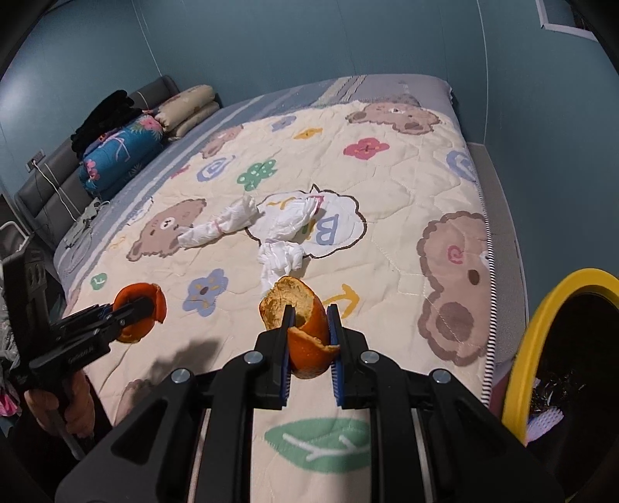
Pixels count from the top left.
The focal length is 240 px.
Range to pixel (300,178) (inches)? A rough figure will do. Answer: 16 in
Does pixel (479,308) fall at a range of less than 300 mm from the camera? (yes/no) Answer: yes
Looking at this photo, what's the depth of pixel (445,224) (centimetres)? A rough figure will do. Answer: 25 cm
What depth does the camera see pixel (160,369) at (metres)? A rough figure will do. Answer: 0.23 m
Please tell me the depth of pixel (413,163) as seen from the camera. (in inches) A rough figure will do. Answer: 14 in
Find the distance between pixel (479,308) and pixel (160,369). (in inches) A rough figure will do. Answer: 14 in
